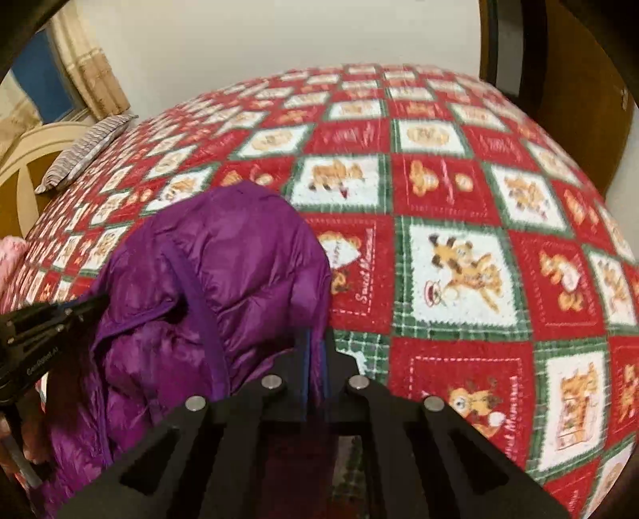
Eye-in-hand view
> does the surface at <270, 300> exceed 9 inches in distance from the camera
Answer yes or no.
No.
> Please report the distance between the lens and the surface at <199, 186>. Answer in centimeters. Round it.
About 27 centimeters.
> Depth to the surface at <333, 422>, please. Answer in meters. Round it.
About 0.07 meters.
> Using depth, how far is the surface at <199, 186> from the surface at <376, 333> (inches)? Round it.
About 10 inches.
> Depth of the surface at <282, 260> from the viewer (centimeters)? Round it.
About 14 centimeters.
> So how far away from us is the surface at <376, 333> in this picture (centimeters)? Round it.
About 14 centimeters.
